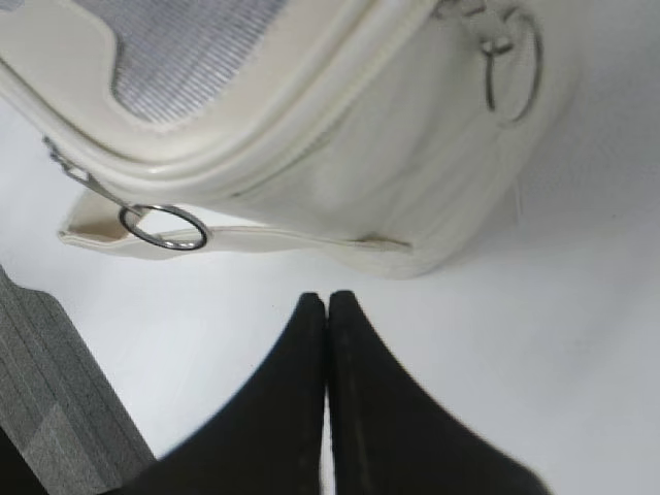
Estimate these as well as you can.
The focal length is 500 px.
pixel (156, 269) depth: 27.3 cm.
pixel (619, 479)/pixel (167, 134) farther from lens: Pixel (619, 479).
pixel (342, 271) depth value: 22.3 cm.
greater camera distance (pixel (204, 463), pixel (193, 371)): Pixel (193, 371).
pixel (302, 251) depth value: 23.3 cm.
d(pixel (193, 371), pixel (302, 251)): 8.2 cm.
